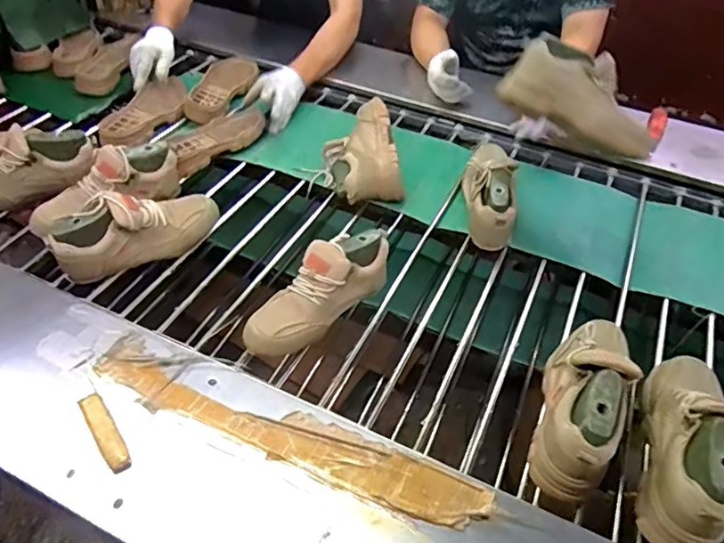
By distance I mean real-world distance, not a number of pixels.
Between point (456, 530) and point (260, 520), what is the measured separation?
0.223m

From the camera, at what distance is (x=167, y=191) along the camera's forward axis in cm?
106.0

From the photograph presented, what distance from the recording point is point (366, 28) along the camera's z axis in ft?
7.220

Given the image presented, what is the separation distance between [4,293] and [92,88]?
78.8 cm

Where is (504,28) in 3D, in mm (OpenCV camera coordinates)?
(418, -711, 1576)

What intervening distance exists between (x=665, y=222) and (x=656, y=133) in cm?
31.5

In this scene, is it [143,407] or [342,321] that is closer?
[143,407]

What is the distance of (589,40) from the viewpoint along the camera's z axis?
4.658 ft

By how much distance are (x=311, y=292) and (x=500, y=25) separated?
46.69 inches

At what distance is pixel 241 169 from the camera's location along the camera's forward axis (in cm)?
119.8

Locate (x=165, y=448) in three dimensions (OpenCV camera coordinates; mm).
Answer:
(-244, 219, 665)

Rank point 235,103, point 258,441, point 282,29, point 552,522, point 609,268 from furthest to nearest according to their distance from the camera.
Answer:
point 282,29 > point 235,103 > point 609,268 > point 258,441 > point 552,522

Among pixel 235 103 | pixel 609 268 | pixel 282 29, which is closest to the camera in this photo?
pixel 609 268

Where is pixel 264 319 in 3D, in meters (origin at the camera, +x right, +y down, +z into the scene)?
(-0.148, 0.072, 0.813)

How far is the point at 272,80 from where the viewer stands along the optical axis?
1.269 m

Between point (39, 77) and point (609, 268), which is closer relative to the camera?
point (609, 268)

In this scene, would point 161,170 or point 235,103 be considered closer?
point 161,170

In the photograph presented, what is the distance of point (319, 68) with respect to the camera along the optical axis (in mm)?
1414

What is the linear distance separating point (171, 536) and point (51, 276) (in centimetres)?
50.5

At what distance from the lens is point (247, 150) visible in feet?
4.067

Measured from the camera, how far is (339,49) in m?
1.464

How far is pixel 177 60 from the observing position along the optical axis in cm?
158.2

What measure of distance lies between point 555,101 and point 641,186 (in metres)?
0.425
